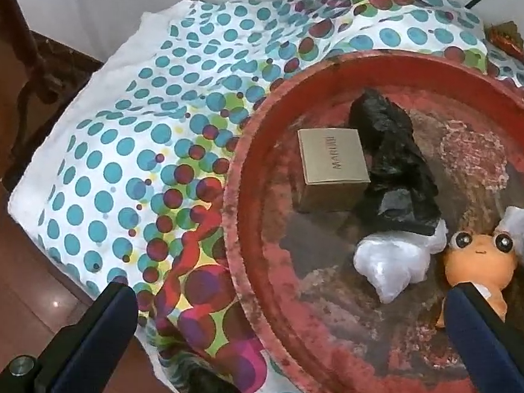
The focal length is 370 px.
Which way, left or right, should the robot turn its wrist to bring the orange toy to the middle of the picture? Right
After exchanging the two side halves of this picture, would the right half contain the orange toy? No
